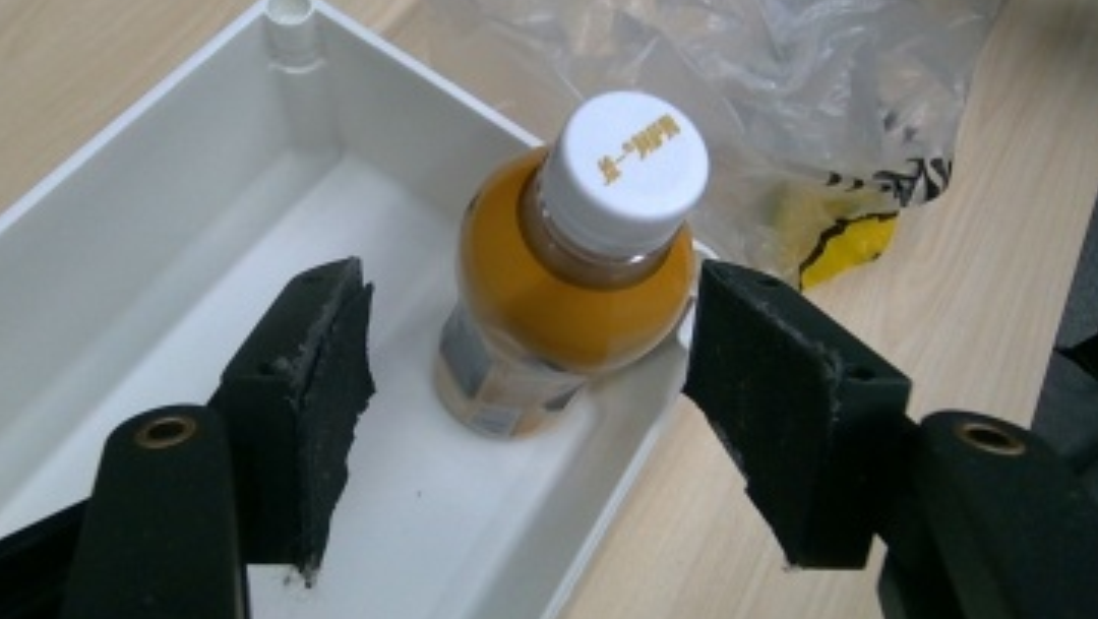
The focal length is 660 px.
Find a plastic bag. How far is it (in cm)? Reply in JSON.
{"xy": [794, 16], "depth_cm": 27.3}
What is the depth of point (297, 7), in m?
0.244
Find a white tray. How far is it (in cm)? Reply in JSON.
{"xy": [303, 153], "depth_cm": 30.2}
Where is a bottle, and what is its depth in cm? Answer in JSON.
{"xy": [574, 266], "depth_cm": 14.1}
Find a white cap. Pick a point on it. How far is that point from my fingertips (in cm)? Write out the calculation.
Where the fingertips would meet: pixel (529, 312), depth ≈ 11.4 cm
White cap: pixel (623, 178), depth ≈ 12.3 cm
Forward = object depth - fingertip depth = 12.3 - 11.4 = 0.9 cm
Right of the fingertips ≈ 1.8 cm
Down from the fingertips ≈ -2.4 cm
Distance = √(forward² + right² + down²) = √(0.9² + 1.8² + (-2.4)²) = 3.1 cm
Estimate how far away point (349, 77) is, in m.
0.261
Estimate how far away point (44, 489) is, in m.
0.244
